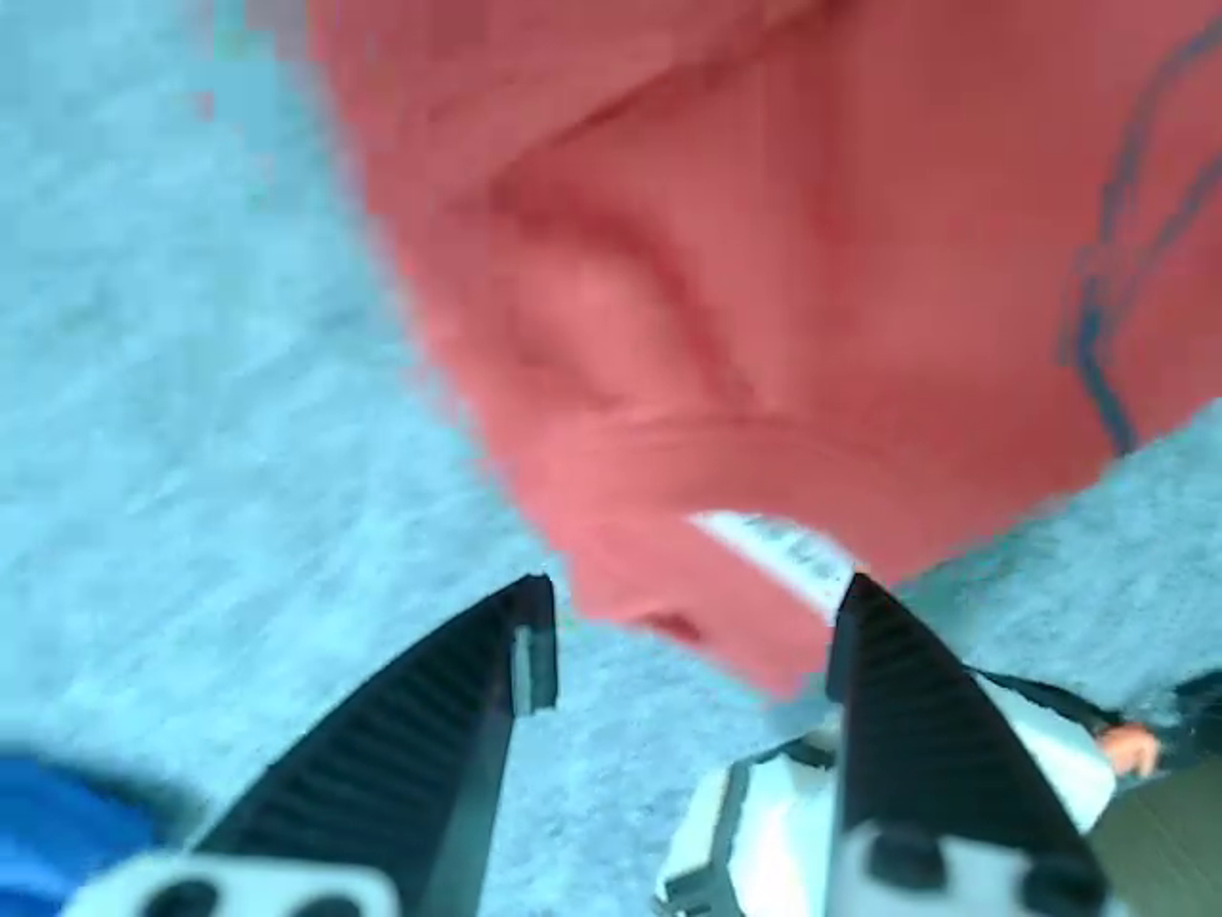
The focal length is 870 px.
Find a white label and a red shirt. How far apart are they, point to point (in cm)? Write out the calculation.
White label: at (795, 554), depth ≈ 17.1 cm
Red shirt: at (860, 268), depth ≈ 15.8 cm
Gap in the image plane ≈ 5.4 cm
Depth gap = 17.1 - 15.8 = 1.3 cm
Distance = sqrt(gap in the image plane^2 + depth gap^2) = sqrt(5.4^2 + 1.3^2) = 5.6 cm
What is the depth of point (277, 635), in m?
0.176
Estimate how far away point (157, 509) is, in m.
0.161
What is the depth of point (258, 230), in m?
0.135
